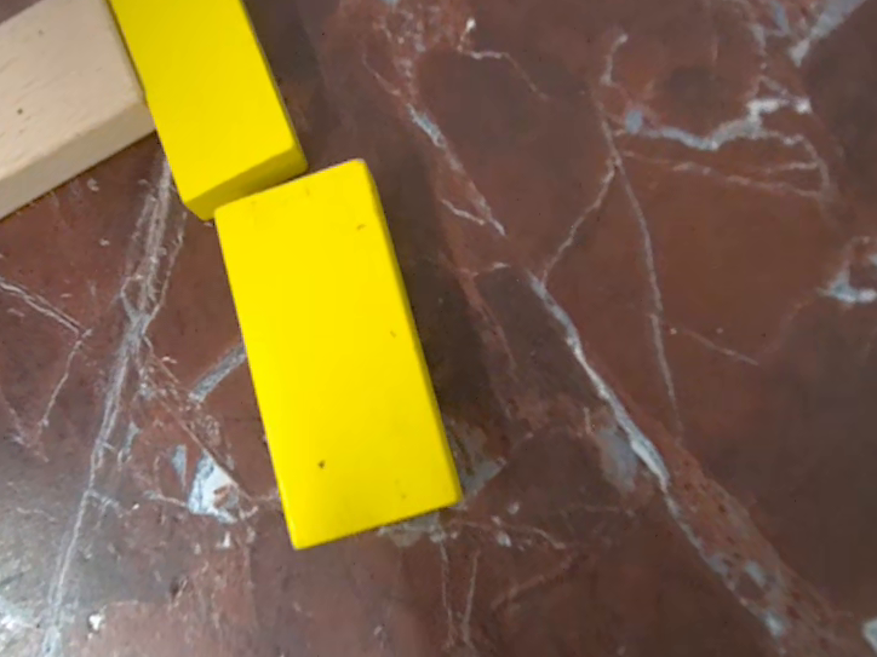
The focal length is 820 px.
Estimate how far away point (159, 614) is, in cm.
15.8
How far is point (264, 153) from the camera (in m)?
0.15
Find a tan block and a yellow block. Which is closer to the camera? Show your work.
Tan block: pixel (24, 104), depth ≈ 16.2 cm
Yellow block: pixel (356, 437), depth ≈ 14.2 cm
Depths: 14.2 < 16.2
Answer: yellow block
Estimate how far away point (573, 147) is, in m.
0.16
